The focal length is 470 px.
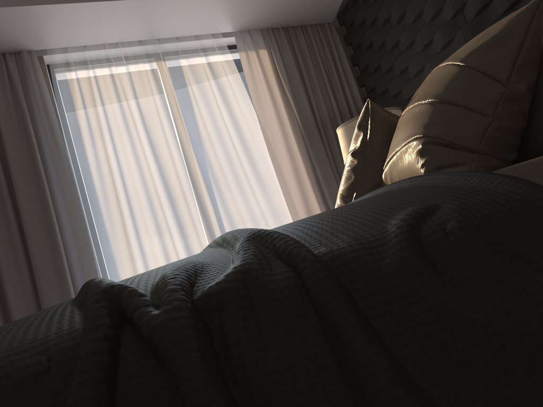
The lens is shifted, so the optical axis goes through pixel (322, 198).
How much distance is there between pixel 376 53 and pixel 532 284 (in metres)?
3.54

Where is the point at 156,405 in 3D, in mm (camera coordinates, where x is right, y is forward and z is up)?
(-113, 317, -141)

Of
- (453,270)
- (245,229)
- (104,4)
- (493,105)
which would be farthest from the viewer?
(104,4)

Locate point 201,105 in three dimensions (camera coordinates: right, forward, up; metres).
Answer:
(-0.98, 3.78, 0.76)

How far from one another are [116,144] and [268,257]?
3374 millimetres

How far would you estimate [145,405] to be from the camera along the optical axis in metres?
0.32

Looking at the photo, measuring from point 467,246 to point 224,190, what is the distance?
3378mm

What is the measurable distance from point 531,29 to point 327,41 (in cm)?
336

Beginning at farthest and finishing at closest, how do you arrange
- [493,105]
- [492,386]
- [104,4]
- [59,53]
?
[59,53]
[104,4]
[493,105]
[492,386]

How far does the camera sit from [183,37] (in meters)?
3.80

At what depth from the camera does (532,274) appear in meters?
0.39

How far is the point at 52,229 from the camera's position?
306 centimetres

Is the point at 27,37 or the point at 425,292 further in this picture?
the point at 27,37

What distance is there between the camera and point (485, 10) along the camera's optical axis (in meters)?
2.43

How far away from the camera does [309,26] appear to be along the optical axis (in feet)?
13.9

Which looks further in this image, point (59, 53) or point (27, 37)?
point (59, 53)

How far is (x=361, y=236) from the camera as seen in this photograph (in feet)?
1.43

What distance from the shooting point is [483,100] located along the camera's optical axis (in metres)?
1.18

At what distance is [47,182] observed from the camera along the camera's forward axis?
3.23 m

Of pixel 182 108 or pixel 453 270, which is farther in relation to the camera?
pixel 182 108

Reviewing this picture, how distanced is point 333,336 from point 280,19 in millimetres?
3998

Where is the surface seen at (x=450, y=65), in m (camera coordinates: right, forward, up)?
(0.35, 1.26, 0.36)

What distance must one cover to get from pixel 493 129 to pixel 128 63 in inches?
126
